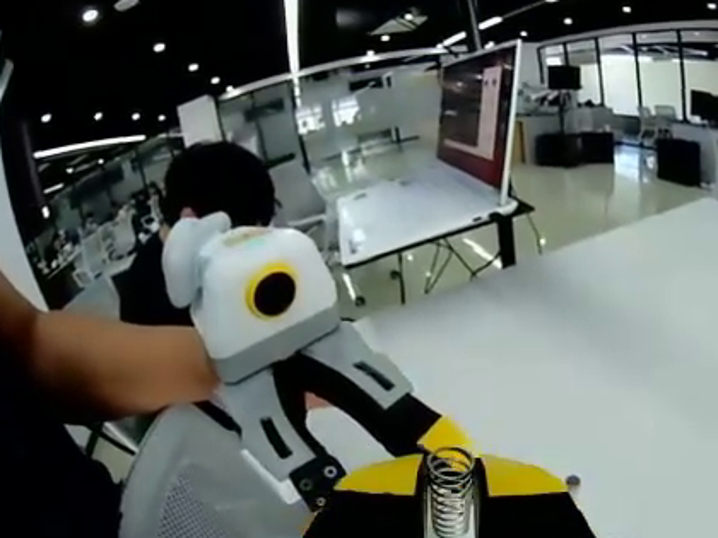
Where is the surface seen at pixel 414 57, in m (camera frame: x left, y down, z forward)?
(-0.687, -3.328, 4.947)

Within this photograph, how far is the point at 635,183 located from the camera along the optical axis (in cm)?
326.3

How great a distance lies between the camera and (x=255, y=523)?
258mm

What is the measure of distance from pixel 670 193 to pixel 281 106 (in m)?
5.377

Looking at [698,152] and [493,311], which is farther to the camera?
[698,152]

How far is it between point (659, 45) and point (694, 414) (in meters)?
5.983

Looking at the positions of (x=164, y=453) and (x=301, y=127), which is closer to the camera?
(x=164, y=453)

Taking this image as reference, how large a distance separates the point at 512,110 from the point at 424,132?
16.973ft

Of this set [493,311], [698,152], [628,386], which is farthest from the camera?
[698,152]

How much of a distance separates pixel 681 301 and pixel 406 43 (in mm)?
5906

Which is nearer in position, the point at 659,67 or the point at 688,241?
the point at 688,241

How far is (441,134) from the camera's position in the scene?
738 mm

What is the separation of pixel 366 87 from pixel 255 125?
1.771 metres

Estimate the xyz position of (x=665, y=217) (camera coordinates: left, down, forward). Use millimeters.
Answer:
(-750, -152, 662)

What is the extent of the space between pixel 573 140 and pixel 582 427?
16.220 ft

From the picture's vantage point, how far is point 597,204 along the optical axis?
9.463 feet

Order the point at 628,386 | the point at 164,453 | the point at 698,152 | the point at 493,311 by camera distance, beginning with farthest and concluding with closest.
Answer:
the point at 698,152
the point at 493,311
the point at 628,386
the point at 164,453

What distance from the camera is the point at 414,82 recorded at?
16.635 ft

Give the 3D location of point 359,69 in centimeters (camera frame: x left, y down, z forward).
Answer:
(13.3, -310.4, 506.1)

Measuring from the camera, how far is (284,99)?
16.793ft

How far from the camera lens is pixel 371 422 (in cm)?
16.1

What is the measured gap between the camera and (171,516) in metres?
0.193

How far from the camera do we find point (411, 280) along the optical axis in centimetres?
234.7
